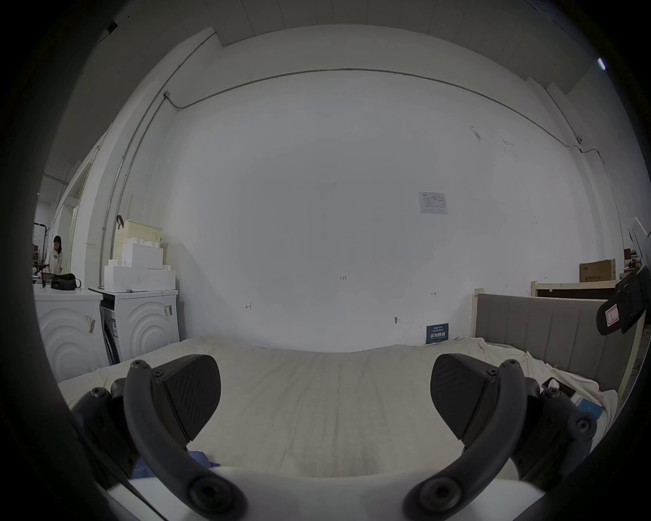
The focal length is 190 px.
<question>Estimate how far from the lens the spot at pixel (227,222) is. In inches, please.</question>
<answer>The camera sees the spot at pixel (227,222) at a depth of 50.9 in.</answer>
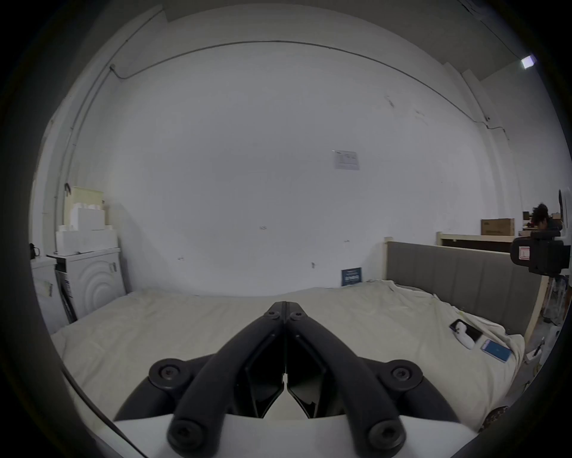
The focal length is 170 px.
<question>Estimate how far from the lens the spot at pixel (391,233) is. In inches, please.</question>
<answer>The camera sees the spot at pixel (391,233) at a depth of 48.9 in.</answer>
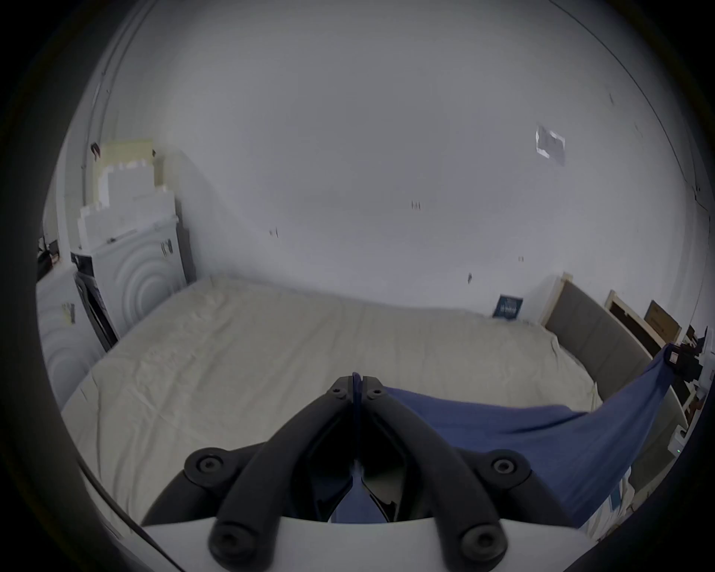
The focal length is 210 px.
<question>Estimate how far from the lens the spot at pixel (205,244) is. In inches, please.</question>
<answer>The camera sees the spot at pixel (205,244) at a depth of 40.0 in.</answer>
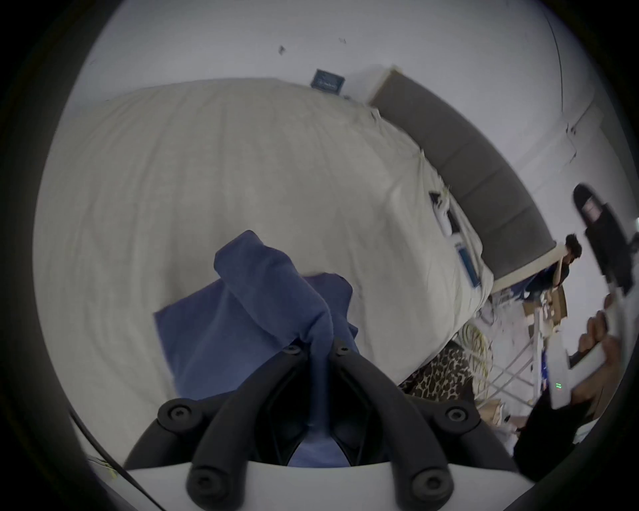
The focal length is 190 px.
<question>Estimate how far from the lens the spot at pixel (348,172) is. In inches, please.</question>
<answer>The camera sees the spot at pixel (348,172) at a depth of 16.3 in.</answer>
